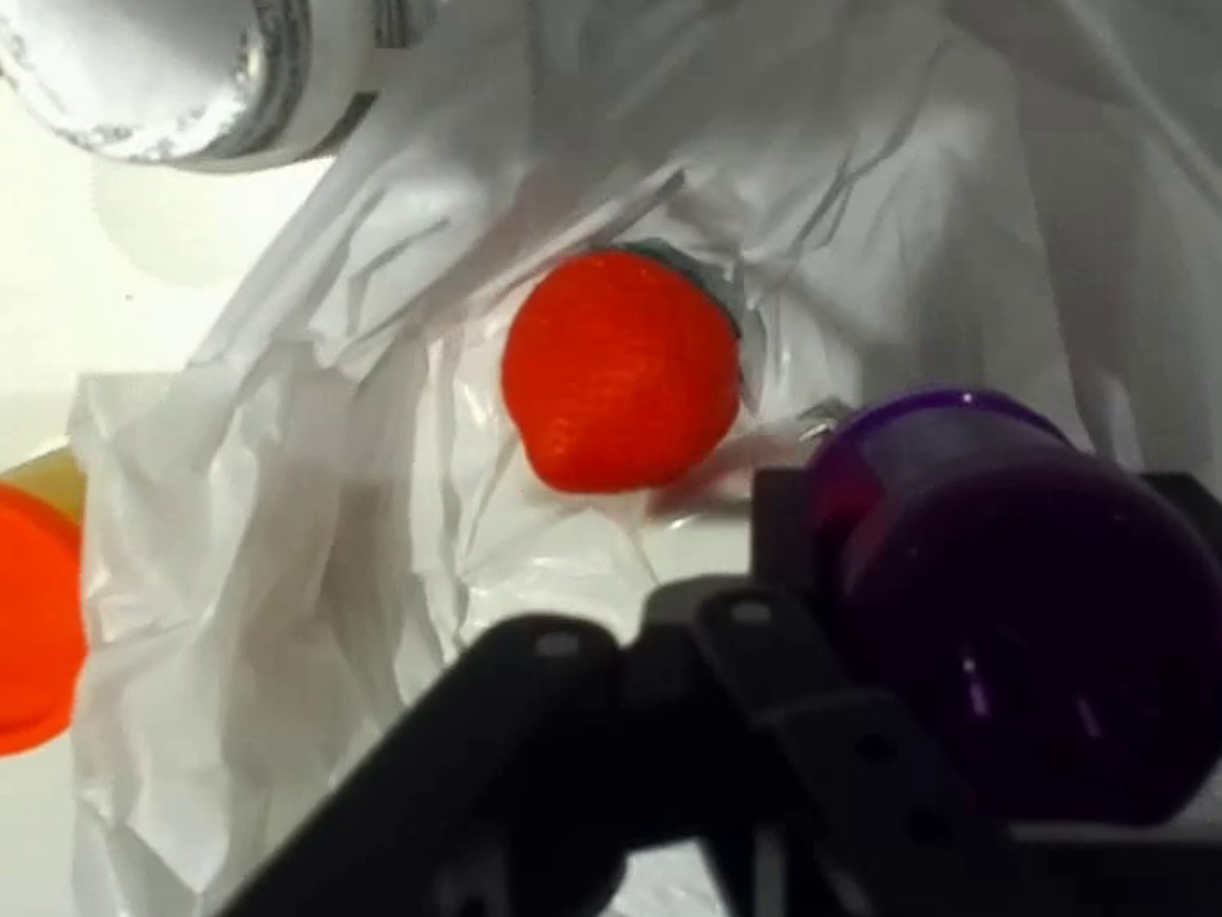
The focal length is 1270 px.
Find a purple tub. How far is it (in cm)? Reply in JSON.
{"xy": [1029, 645], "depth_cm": 12.9}
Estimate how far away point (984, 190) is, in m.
0.243
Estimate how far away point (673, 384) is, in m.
0.221
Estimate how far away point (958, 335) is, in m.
0.246
